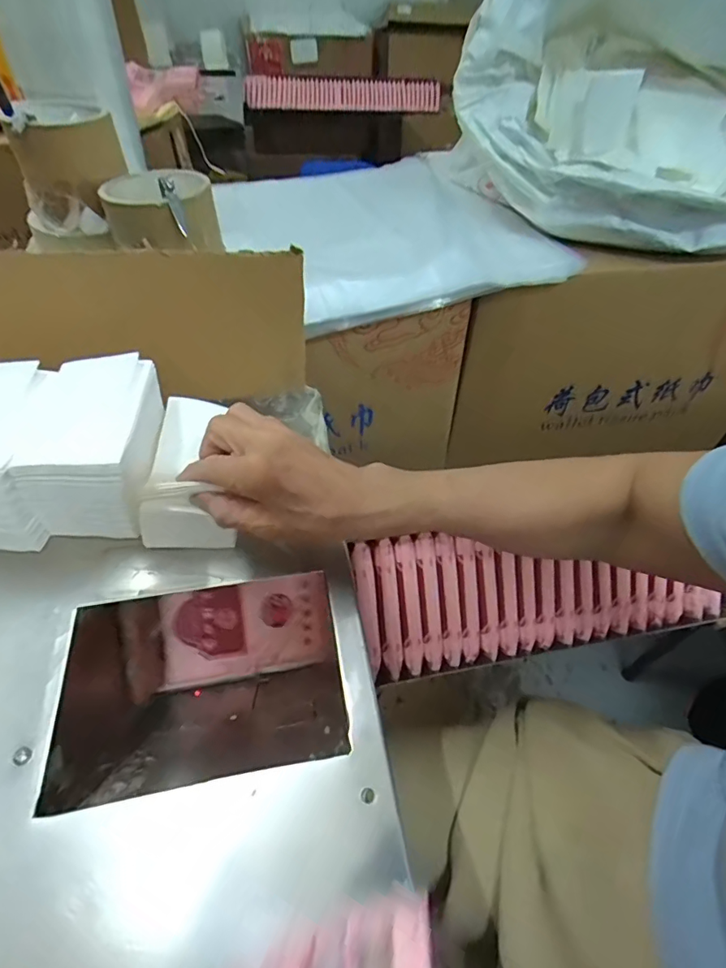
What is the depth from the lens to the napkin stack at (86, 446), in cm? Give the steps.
Edge pixels: (87, 359), (87, 537)
True size across the view ≈ 13.4 cm
Size in the image = 537 − 359 = 178 px
Focal length ≈ 480 px
Distance = focal length × true size ÷ size in the image = 480 × 13.4 ÷ 178 = 36.1 cm
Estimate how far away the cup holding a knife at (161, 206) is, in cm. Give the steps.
Edge pixels: (102, 207), (216, 212)
True size across the view ≈ 10.7 cm
Size in the image = √((216 − 102)² + (212 − 207)²) = 114 px
Distance = focal length × true size ÷ size in the image = 480 × 10.7 ÷ 114 = 45.1 cm
